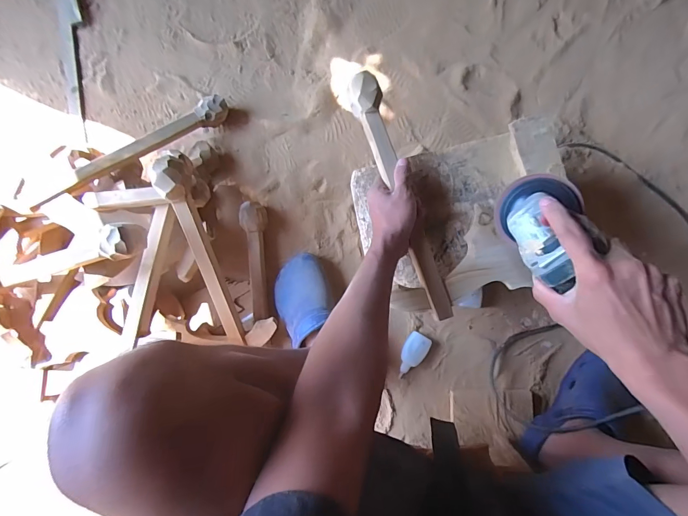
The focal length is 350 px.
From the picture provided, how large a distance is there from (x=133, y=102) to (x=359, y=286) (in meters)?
0.669

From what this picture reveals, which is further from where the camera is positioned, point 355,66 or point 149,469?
point 355,66

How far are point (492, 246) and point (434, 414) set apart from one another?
0.360m

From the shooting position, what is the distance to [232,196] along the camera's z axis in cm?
72.8

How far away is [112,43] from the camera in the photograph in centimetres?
74.5

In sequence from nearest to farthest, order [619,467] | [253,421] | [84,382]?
[84,382] → [253,421] → [619,467]

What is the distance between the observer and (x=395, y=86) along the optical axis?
0.746 meters

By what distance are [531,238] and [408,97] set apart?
48.7 centimetres

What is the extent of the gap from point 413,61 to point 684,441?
29.10 inches

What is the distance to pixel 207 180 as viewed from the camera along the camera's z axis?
2.390 feet

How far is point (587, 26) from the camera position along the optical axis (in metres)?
0.736

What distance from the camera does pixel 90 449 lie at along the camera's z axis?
20.9 cm

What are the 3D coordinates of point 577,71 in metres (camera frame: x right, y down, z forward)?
(0.482, -0.384, 0.729)

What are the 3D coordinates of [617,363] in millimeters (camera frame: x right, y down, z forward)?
(246, 95, 319)

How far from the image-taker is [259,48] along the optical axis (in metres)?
0.755

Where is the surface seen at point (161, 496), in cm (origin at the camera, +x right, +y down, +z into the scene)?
(-12.1, 15.8, 23.4)

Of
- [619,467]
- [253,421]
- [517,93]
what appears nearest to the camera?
[253,421]

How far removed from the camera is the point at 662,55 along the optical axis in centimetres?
72.5

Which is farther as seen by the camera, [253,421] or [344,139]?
[344,139]

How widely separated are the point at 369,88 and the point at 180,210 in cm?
33.3

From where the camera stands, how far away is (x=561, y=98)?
0.724 metres

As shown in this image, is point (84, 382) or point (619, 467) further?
point (619, 467)

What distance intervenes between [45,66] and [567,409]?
1.204 m
